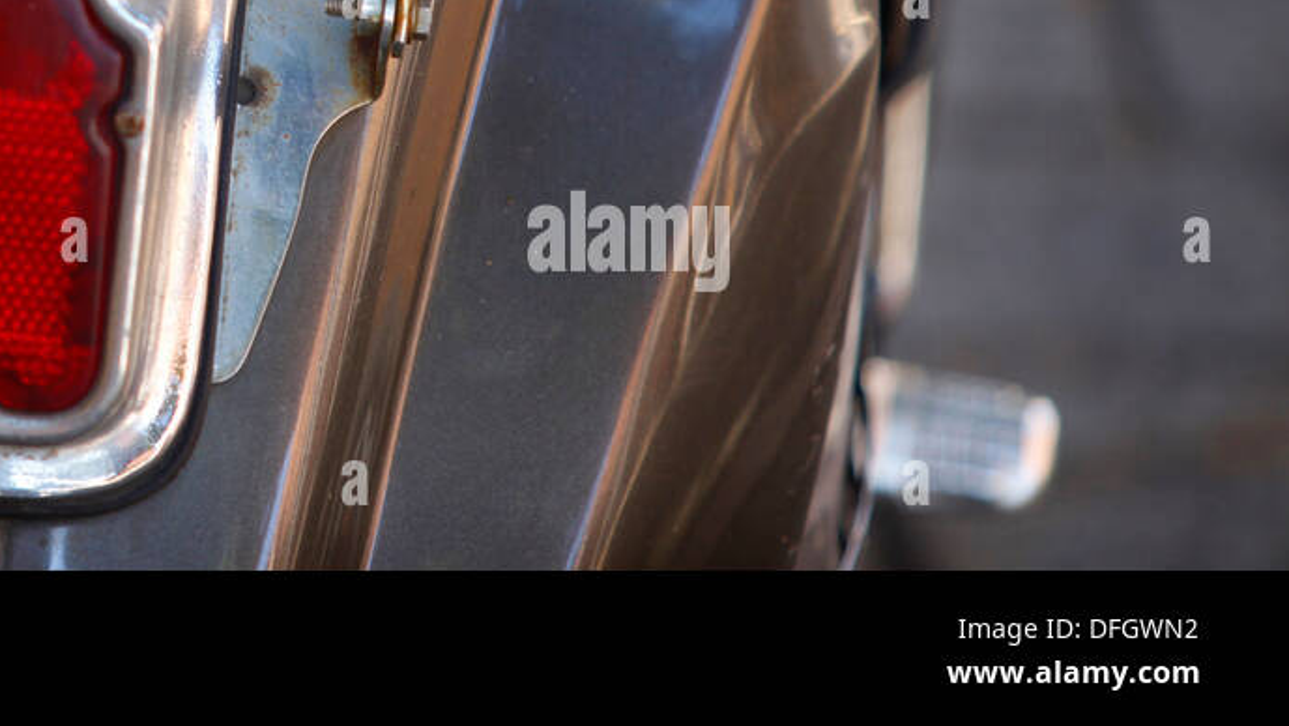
(1) Tell me if point x=23, y=287 is beyond 70 cm from the camera.
Solution: yes
(2) What distance is the chrome taillight housing from the camera at in cm? Just the number.
Solution: 90.9
(3) Estimate the camera's range to the foot peg. Use cm. Just the number.
Solution: 128.4
(4) How far apart are the chrome taillight housing at x=10, y=146 and the foot peg at x=955, y=436 in real space, point to point in cm? Just the number.
Solution: 50.1
(5) Depth reading at point x=294, y=401 in cm? Just the number.
Solution: 94.8
(6) What's the depth to point x=380, y=266 in cm? Just the number.
Solution: 96.9
